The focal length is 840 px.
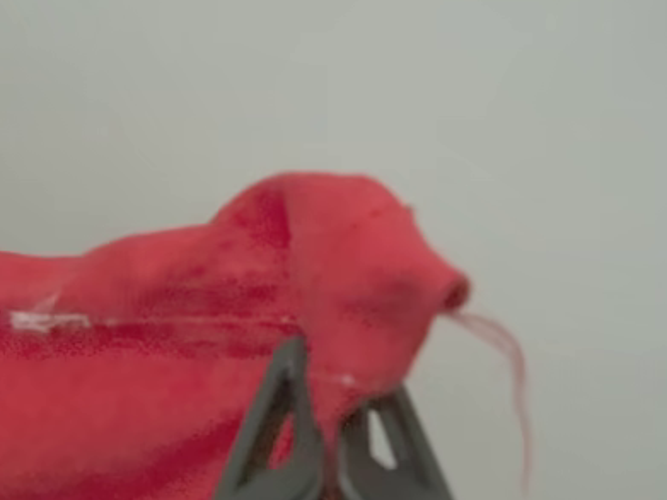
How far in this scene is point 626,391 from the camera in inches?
16.84

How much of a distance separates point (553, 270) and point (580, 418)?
3.34 inches

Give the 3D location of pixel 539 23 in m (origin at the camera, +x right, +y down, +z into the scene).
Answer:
(0.094, -0.104, 0.389)

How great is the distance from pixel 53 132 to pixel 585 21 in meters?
0.298

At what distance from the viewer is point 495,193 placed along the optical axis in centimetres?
41.8

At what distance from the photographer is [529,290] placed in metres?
0.428

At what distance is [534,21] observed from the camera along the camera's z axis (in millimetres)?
390

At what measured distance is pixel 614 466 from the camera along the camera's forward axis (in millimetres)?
441

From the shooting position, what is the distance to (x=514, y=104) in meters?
0.404

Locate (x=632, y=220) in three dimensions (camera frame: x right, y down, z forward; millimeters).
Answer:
(143, -14, 401)

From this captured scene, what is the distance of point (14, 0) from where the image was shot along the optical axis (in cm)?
47.4

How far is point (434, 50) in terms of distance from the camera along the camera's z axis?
0.408 metres

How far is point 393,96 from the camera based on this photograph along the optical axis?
0.420 meters

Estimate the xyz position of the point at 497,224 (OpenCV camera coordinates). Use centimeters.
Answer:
(8.2, -1.3, 42.3)

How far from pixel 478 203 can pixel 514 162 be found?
0.027 metres
